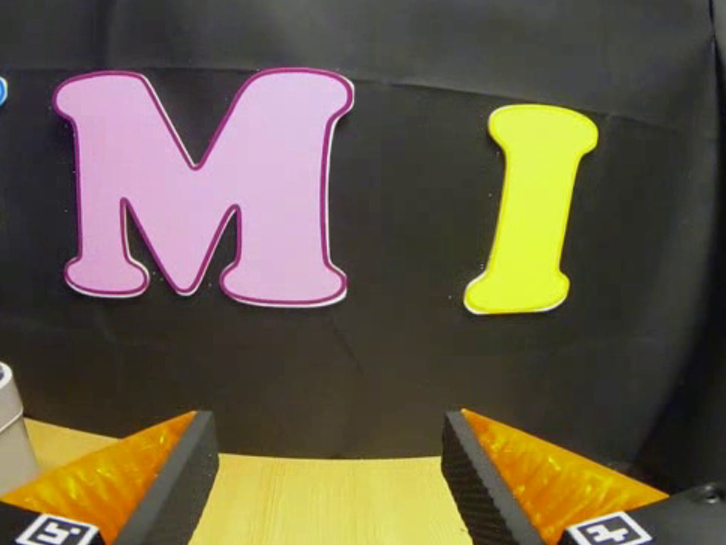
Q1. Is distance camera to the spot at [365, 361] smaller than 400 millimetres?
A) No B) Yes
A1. A) No

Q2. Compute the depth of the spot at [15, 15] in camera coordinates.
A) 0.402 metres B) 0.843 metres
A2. A) 0.402 metres

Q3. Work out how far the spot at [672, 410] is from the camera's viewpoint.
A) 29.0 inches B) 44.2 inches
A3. A) 29.0 inches

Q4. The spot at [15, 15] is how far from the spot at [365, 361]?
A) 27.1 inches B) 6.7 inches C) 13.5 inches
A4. A) 27.1 inches

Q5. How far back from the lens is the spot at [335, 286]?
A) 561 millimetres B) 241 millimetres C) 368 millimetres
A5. A) 561 millimetres

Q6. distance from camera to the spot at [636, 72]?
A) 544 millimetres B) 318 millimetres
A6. A) 544 millimetres

